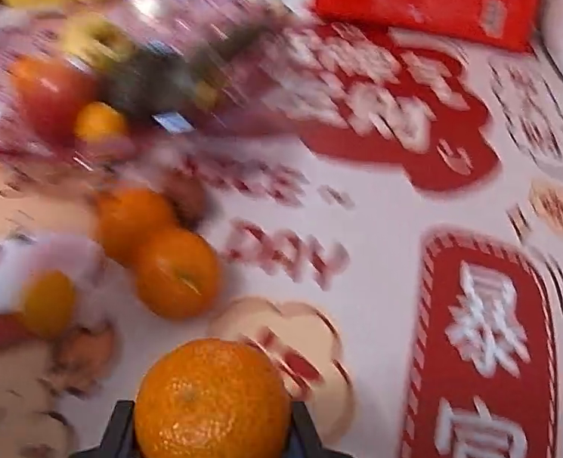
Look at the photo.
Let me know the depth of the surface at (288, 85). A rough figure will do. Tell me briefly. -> Around 40 centimeters.
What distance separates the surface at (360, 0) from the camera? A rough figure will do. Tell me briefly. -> Looks like 48 centimeters.
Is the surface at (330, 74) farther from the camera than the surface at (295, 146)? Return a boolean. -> True
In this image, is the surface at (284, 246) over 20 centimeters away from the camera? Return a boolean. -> True
